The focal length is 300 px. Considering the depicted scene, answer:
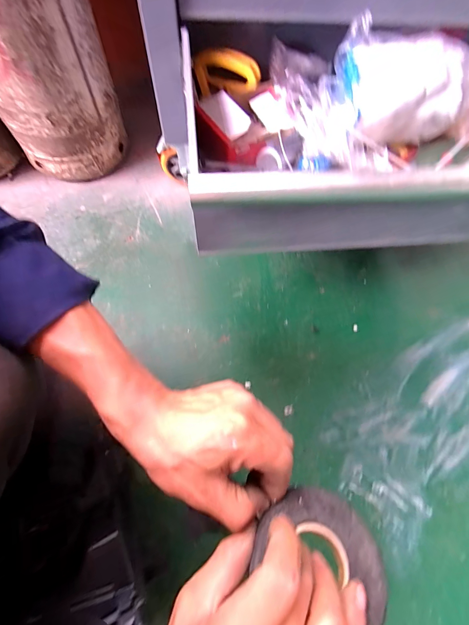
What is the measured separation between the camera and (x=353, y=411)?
0.586 metres

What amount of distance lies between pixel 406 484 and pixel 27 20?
1.009m

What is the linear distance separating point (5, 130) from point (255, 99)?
1.989 ft

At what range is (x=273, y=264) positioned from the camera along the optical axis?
69.5 centimetres

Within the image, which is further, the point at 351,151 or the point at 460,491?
the point at 460,491

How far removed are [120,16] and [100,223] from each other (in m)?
0.704

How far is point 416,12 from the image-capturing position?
45.5cm

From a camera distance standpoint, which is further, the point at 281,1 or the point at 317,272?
the point at 317,272

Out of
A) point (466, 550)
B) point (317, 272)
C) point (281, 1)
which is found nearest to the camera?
point (281, 1)

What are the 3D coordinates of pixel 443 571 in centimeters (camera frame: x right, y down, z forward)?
(33.2, 40.8, 49.0)

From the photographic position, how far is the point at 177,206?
29.71 inches

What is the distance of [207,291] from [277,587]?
1.805 ft

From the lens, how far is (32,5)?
1.542 feet

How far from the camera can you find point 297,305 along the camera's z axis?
66.4 centimetres

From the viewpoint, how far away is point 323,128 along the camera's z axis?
1.600 feet

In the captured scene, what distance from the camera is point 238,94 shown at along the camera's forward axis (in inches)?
20.74

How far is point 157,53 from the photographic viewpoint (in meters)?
0.529

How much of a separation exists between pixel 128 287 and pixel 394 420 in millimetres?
604

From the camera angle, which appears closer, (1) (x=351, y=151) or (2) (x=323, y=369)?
(1) (x=351, y=151)

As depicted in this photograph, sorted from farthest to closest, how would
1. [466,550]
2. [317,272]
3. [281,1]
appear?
1. [317,272]
2. [466,550]
3. [281,1]

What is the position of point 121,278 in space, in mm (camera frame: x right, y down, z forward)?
(-247, -79, 672)

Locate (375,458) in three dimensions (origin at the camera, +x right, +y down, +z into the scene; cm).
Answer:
(25.7, 26.1, 55.4)
